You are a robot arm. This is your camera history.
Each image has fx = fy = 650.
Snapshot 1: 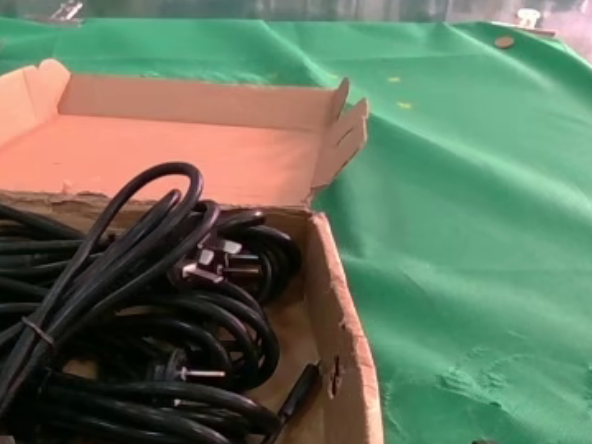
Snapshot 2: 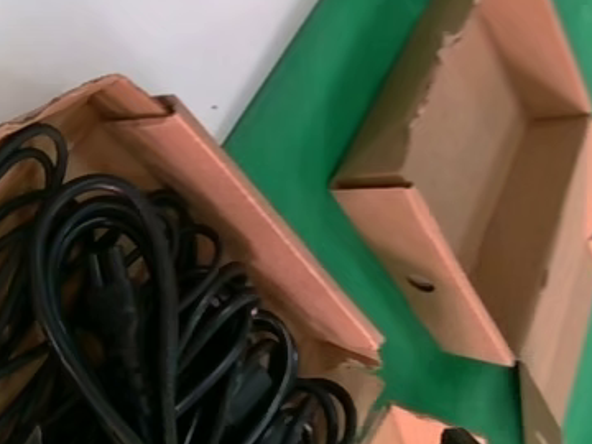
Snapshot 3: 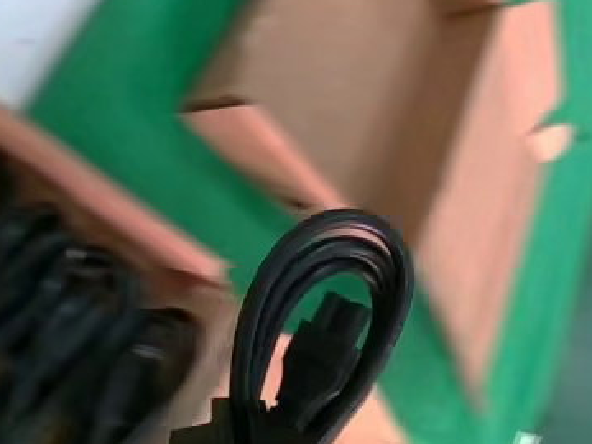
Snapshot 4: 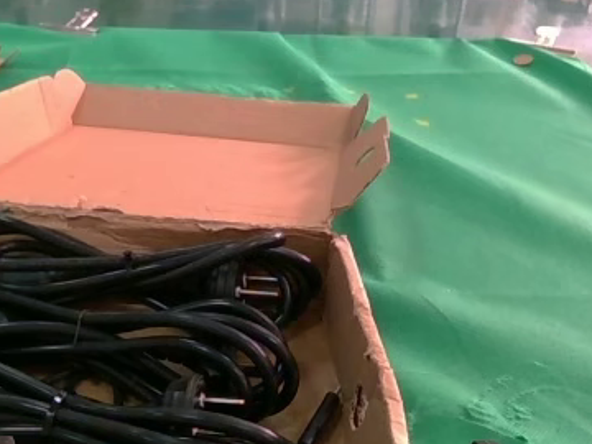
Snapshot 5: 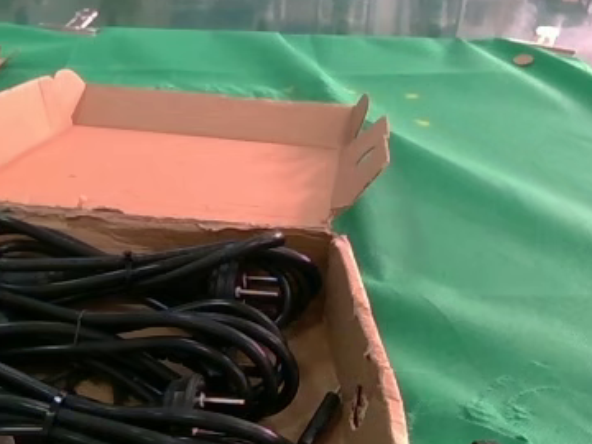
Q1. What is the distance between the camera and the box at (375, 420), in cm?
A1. Looking through the camera, the box at (375, 420) is about 24.2 centimeters away.

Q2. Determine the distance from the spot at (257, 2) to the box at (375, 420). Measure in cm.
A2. Straight-line distance, the spot at (257, 2) to the box at (375, 420): 346.0 centimeters.

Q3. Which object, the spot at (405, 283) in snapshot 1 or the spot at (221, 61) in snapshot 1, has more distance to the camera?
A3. Depth comparison of the spot at (405, 283) in snapshot 1 and the spot at (221, 61) in snapshot 1: the farther is the spot at (221, 61) in snapshot 1.

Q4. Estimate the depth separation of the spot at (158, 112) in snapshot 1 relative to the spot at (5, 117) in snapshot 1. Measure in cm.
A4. The additional distance from the camera to the spot at (158, 112) in snapshot 1, beyond the spot at (5, 117) in snapshot 1, is 7.2 centimeters.

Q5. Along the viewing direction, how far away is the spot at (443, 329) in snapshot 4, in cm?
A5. Judging by eye, the spot at (443, 329) in snapshot 4 is 35.8 centimeters from the camera.

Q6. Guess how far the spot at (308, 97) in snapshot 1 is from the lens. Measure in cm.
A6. The distance from the camera to the spot at (308, 97) in snapshot 1 is 52.3 centimeters.

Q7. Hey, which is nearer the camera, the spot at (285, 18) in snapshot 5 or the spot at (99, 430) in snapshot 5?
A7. For the spot at (285, 18) in snapshot 5 versus the spot at (99, 430) in snapshot 5, closer to the camera is the spot at (99, 430) in snapshot 5.

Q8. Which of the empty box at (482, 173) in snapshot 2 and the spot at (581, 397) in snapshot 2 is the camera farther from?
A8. Between the empty box at (482, 173) in snapshot 2 and the spot at (581, 397) in snapshot 2, the greater distance from the camera belongs to the spot at (581, 397) in snapshot 2.

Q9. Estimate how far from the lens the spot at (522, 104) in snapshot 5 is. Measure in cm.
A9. The distance from the camera to the spot at (522, 104) in snapshot 5 comes out to 61.3 centimeters.

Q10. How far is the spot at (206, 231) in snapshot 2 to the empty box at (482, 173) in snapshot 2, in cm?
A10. The segment joining the spot at (206, 231) in snapshot 2 and the empty box at (482, 173) in snapshot 2 has a length of 31.2 centimeters.

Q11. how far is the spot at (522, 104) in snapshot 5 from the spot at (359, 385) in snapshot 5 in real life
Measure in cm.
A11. From the spot at (359, 385) in snapshot 5 to the spot at (522, 104) in snapshot 5 it is 42.3 centimeters.

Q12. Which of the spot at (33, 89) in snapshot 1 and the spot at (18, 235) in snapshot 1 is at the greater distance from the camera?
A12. Given the spot at (33, 89) in snapshot 1 and the spot at (18, 235) in snapshot 1, the farther one from the lens is the spot at (33, 89) in snapshot 1.

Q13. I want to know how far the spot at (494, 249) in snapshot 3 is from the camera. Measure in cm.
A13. The spot at (494, 249) in snapshot 3 lies at roughly 62.3 centimeters from the camera.

